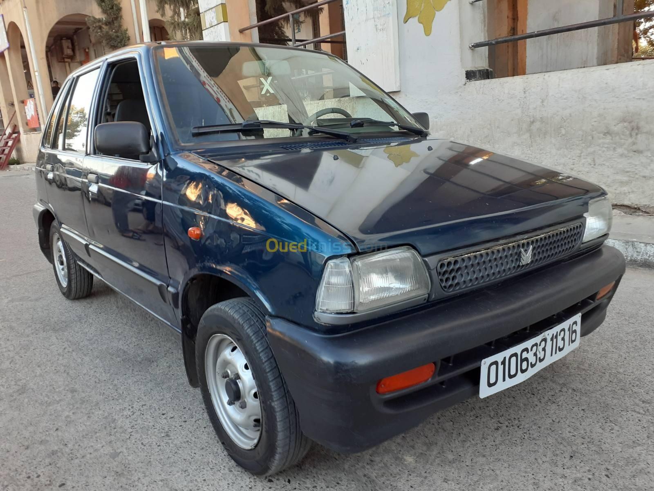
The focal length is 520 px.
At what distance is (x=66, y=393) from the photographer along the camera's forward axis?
9.32 feet

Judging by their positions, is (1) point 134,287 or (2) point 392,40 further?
(2) point 392,40

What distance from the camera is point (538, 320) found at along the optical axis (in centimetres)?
195

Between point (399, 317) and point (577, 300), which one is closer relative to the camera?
point (399, 317)

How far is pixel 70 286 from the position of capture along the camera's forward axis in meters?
4.17

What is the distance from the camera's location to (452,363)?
1797 millimetres

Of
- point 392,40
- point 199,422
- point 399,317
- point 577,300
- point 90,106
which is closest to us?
point 399,317

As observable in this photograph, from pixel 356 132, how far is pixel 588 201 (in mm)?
1191

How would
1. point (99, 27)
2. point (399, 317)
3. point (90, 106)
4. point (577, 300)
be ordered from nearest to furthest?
point (399, 317)
point (577, 300)
point (90, 106)
point (99, 27)

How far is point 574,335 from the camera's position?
2.16 metres

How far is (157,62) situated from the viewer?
2.63 m

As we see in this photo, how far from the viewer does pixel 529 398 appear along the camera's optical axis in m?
2.51

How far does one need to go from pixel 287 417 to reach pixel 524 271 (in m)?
1.04

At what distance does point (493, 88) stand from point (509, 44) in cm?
305

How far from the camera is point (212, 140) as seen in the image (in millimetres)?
2414

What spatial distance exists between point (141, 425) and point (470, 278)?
5.62 feet

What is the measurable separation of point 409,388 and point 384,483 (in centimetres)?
55

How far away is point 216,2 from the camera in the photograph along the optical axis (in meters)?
9.97

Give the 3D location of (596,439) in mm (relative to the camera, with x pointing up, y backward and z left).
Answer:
(-813, -2195, -1128)

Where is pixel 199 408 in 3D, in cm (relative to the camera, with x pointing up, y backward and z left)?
(-82, -262, 64)

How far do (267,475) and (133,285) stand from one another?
1.34m

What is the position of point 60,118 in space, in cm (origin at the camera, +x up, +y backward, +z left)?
(94, -388, 197)

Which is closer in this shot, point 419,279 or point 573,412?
point 419,279
